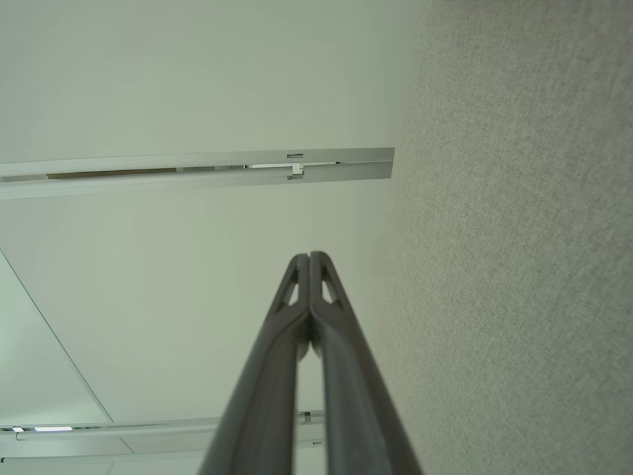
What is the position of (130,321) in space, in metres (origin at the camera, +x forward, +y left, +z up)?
(0.943, 0.555, -0.253)

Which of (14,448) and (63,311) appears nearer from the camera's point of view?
(63,311)

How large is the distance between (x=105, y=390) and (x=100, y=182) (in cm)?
83.6

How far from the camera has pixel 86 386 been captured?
109.1 centimetres

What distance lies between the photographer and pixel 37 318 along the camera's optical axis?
0.900m

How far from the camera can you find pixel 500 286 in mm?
203

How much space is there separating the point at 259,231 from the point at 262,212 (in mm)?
53

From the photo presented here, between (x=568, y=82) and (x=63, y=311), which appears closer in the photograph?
(x=568, y=82)

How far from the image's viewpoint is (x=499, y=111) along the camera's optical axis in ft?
0.651

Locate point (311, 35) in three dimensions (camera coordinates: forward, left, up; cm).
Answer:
(58.6, 0.8, 36.7)

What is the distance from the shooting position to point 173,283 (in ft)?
2.883

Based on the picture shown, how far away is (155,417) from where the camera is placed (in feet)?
4.034

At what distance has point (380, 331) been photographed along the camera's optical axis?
1.575ft

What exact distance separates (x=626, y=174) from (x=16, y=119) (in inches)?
36.21

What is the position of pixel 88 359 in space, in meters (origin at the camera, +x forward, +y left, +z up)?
(1.019, 0.748, -0.404)

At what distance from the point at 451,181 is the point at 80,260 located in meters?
0.912

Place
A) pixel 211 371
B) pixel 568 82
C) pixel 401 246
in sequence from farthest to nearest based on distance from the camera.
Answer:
pixel 211 371
pixel 401 246
pixel 568 82

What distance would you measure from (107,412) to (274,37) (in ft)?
4.597

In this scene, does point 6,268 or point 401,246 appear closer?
point 401,246

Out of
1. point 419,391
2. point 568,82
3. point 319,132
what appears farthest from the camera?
point 319,132

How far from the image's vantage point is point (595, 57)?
13.6cm

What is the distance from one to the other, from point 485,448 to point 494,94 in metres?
0.236

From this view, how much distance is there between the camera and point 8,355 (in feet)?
3.195
